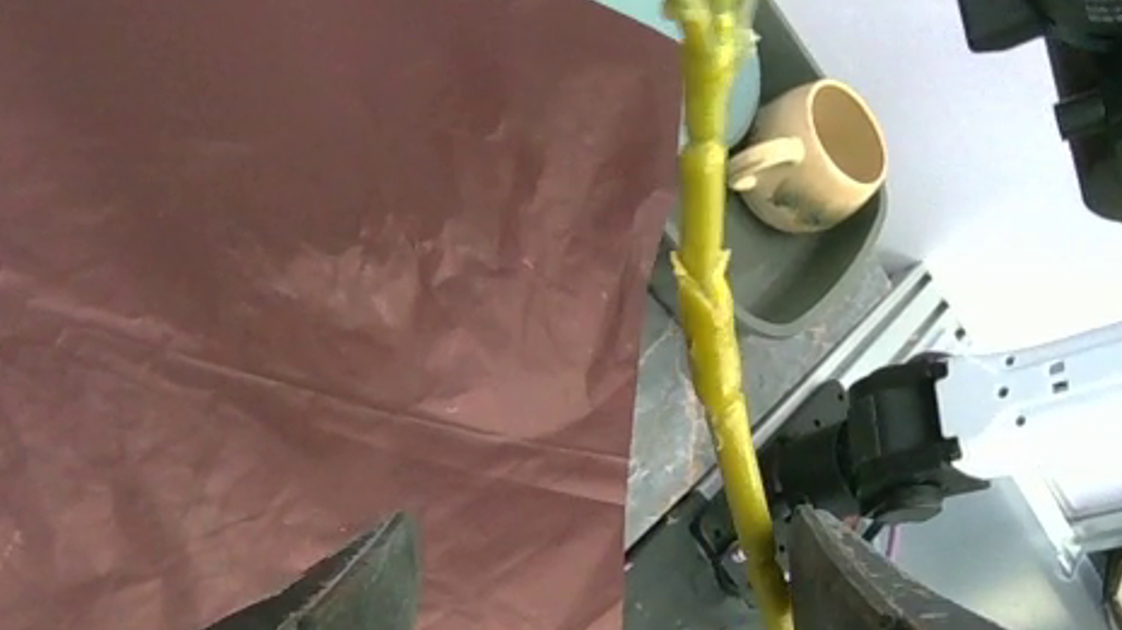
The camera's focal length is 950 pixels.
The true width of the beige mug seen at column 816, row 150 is 0.118 metres.
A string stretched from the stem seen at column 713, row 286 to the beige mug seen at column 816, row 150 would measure 0.560 metres.
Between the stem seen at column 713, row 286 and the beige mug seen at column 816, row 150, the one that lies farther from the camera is the beige mug.
